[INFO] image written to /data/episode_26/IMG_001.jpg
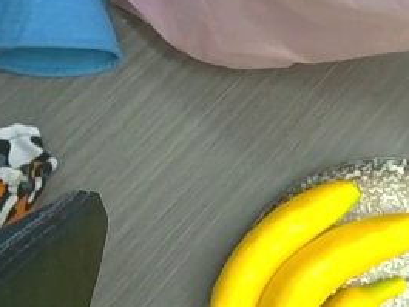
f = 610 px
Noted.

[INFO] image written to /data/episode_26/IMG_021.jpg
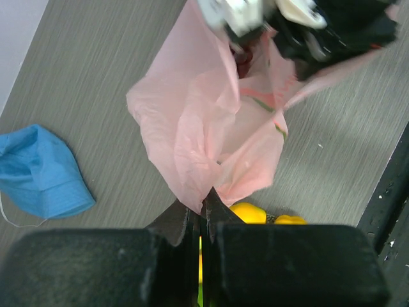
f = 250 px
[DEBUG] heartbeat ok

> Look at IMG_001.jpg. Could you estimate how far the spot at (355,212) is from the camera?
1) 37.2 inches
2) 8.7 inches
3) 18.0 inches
3
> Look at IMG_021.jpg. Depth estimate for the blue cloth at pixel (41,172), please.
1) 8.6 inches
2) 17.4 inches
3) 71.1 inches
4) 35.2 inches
2
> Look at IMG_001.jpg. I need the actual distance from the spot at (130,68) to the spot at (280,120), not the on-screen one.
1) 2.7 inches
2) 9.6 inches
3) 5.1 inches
3
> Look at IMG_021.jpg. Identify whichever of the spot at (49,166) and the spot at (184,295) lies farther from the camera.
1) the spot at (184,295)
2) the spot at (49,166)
2
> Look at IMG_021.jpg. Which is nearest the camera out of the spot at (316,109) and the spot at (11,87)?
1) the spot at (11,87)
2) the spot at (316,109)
2
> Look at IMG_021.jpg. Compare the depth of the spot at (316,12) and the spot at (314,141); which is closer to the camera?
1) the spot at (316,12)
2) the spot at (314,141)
1
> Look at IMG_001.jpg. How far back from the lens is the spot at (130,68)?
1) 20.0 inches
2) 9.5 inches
1
